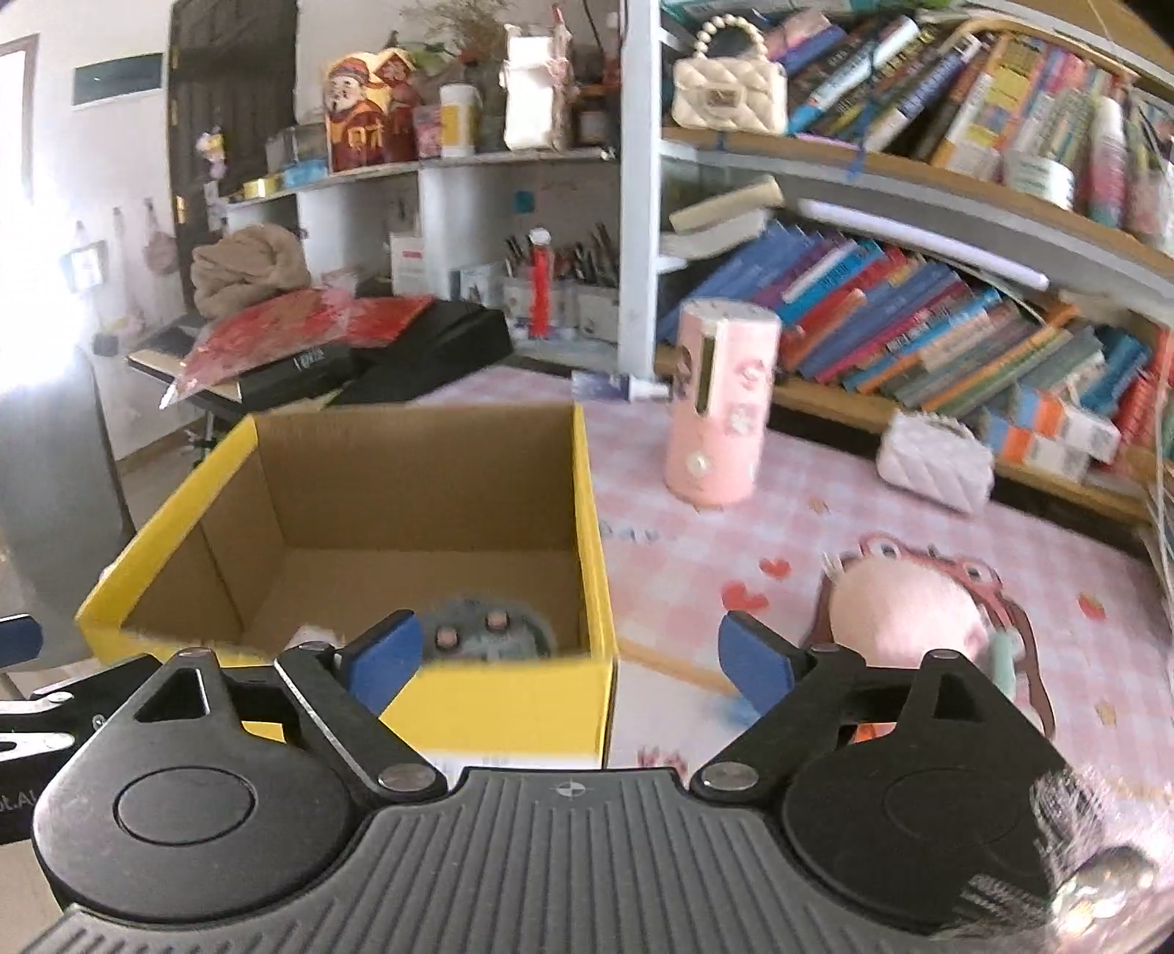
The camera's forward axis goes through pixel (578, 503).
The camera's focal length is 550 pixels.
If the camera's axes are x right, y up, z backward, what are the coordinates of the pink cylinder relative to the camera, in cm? (11.9, 10.6, -38.5)
